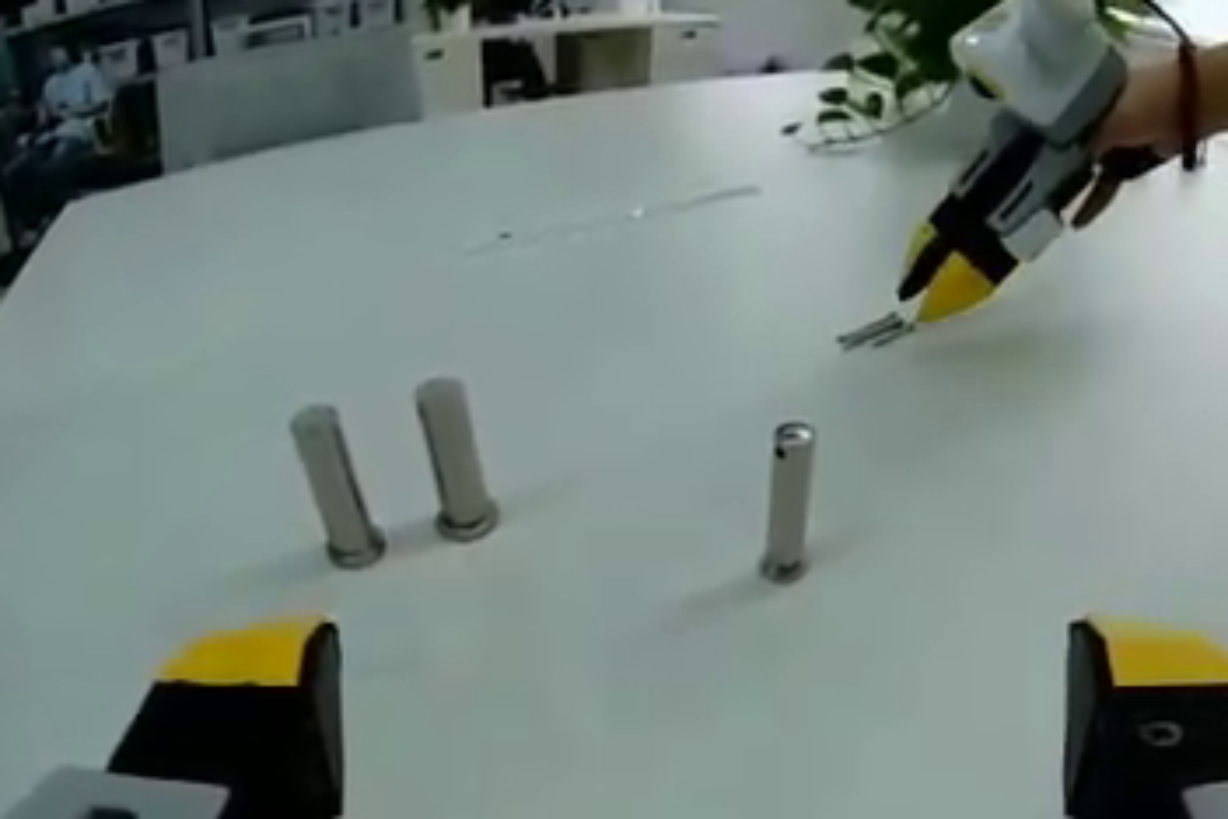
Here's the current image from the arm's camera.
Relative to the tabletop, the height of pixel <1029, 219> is 9.5 cm.
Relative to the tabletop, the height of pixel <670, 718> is 0.0 cm.
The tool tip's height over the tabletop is 10.2 cm.
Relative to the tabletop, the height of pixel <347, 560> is 0.0 cm.
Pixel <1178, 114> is 16.0 cm above the tabletop.
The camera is 20.6 cm above the tabletop.
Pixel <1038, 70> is 17.1 cm above the tabletop.
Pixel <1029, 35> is 18.8 cm above the tabletop.
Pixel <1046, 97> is 15.9 cm above the tabletop.
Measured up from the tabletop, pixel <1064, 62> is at 17.8 cm.
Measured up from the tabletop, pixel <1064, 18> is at 19.9 cm.
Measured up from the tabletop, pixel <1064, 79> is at 16.9 cm.
